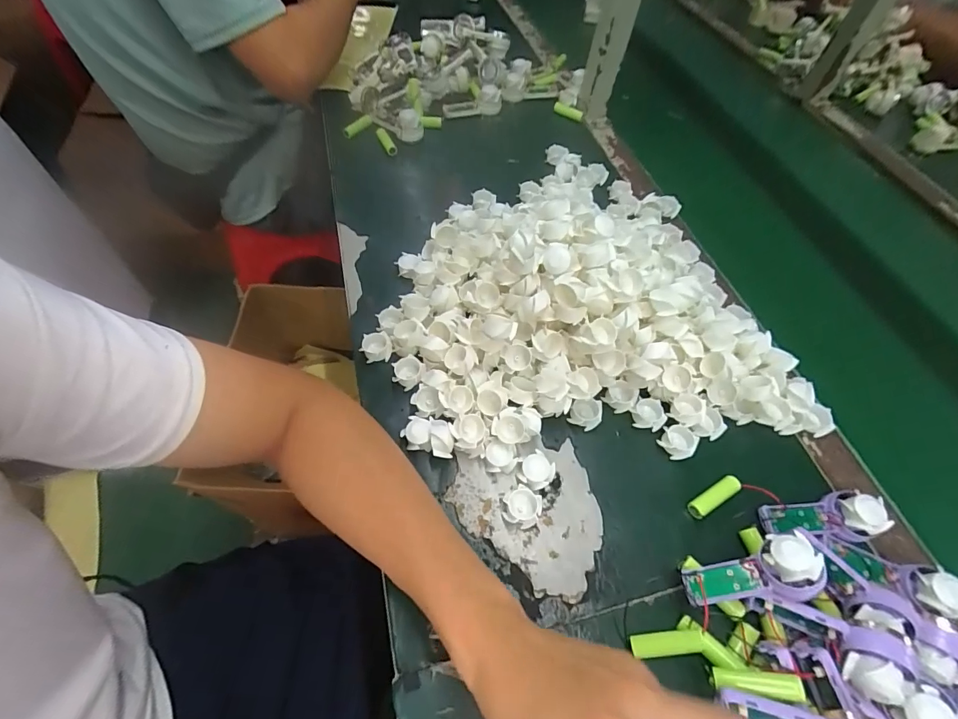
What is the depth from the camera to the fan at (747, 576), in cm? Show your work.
Opposite edges: (683, 586), (825, 562)
Physical size parallel to the image plane ≈ 10.2 cm
Apparent size = √((825 - 683)² + (586 - 562)²) = 144 px
Focal length ≈ 430 px
Distance = focal length · physical size / apparent size = 430 · 10.2 / 144 = 30.5 cm
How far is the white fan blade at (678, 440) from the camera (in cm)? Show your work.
Opposite edges: (662, 433), (695, 451)
Physical size parallel to the image plane ≈ 3.4 cm
Apparent size = √((695 - 662)² + (451 - 433)²) = 38 px
Distance = focal length · physical size / apparent size = 430 · 3.4 / 38 = 38.5 cm
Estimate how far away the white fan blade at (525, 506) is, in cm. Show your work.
Opposite edges: (522, 484), (522, 528)
Physical size parallel to the image plane ≈ 3.7 cm
Apparent size = 528 - 484 = 44 px
Distance = focal length · physical size / apparent size = 430 · 3.7 / 44 = 36.2 cm
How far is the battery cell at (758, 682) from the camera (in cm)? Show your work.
Opposite edges: (710, 678), (805, 690)
Physical size parallel to the image plane ≈ 6.1 cm
Apparent size = √((805 - 710)² + (690 - 678)²) = 96 px
Distance = focal length · physical size / apparent size = 430 · 6.1 / 96 = 27.3 cm
